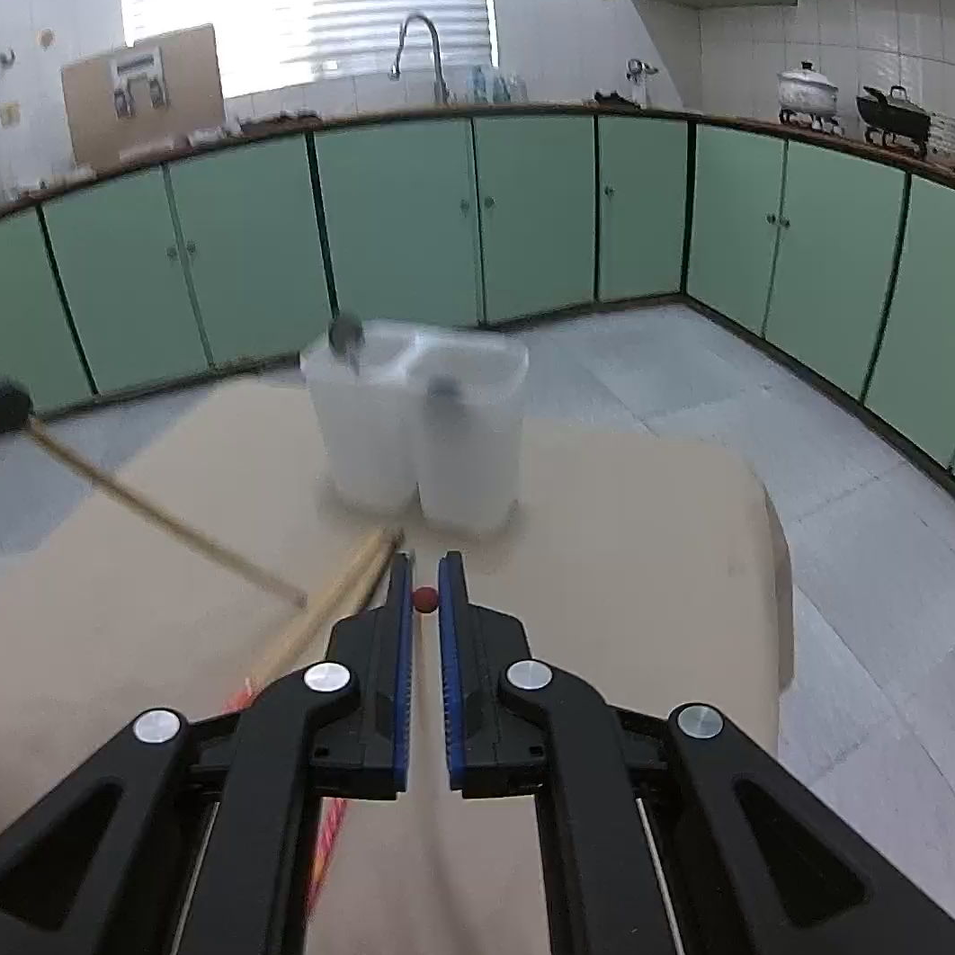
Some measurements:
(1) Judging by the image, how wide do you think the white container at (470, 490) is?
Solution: Close to 6.9 cm.
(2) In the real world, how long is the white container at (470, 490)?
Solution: That's around 14.0 cm.
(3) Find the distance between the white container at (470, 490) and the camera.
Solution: Depth: 37.0 cm.
